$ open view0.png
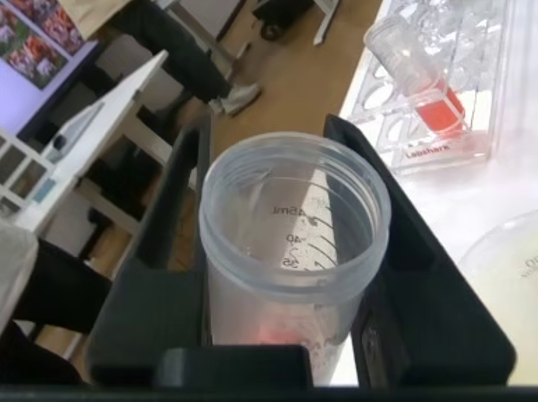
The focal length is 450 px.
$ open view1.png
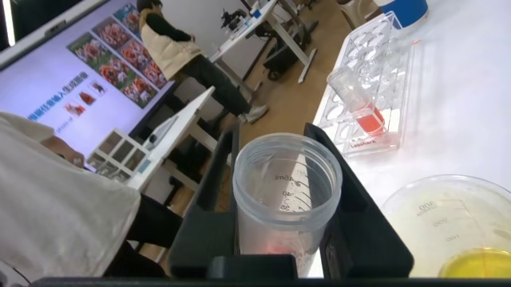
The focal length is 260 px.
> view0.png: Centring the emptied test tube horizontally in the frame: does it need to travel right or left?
left
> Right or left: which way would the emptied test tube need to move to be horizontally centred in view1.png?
left
